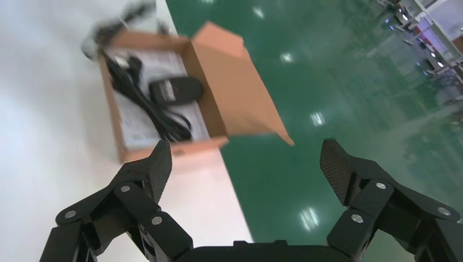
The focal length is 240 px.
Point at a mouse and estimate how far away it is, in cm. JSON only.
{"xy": [175, 89], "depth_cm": 42.1}
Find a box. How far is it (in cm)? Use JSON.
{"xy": [241, 93], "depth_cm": 50.2}
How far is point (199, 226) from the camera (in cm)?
38.2
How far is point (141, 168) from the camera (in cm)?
11.4
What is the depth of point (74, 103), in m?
0.356
